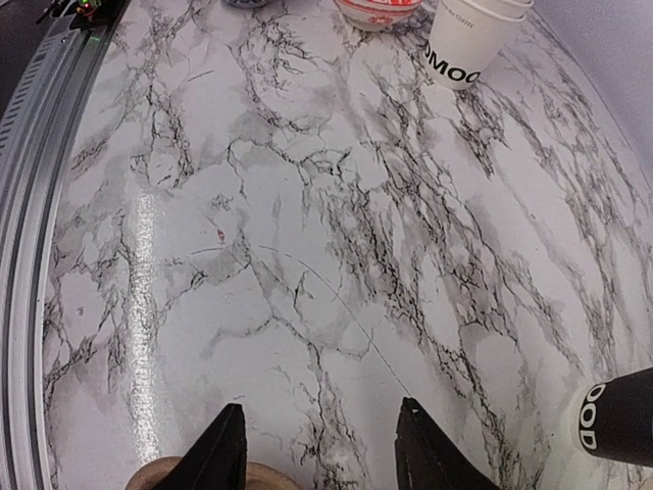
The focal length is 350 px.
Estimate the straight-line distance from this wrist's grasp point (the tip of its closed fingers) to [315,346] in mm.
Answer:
131

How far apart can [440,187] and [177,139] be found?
22.7 centimetres

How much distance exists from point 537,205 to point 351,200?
0.612ft

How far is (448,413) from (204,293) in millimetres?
188

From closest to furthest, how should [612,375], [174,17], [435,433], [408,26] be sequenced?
[435,433] < [612,375] < [174,17] < [408,26]

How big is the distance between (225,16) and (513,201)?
0.377m

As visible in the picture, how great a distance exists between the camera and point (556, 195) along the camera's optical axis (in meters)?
0.302

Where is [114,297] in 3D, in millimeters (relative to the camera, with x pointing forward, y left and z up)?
(218, 144, -39)

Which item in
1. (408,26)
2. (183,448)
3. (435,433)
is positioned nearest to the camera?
(435,433)

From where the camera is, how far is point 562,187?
30.8cm

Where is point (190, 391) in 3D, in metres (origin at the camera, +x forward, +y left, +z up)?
(0.202, 0.082, -0.095)

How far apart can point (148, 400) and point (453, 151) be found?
320 millimetres

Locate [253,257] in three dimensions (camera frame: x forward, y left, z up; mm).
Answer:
(242, 45, -11)

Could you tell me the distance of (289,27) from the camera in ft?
1.154

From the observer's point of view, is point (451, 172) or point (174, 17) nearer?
point (451, 172)

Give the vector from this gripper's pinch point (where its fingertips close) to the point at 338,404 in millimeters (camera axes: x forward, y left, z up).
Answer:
(116, -12, -52)

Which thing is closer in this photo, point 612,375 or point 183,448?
point 183,448

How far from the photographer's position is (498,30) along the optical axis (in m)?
0.254

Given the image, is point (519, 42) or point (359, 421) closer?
point (359, 421)

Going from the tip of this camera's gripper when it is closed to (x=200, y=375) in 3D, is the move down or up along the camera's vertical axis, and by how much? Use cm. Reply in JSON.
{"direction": "down", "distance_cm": 3.4}

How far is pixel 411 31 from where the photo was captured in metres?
0.378

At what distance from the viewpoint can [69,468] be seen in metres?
0.166

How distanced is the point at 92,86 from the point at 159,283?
24.0 cm

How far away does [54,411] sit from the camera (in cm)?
17.9

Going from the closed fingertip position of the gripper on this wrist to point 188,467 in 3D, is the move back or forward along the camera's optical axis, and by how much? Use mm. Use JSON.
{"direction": "back", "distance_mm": 33}

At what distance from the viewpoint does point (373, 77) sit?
32.9cm

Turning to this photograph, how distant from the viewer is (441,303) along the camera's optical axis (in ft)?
0.801
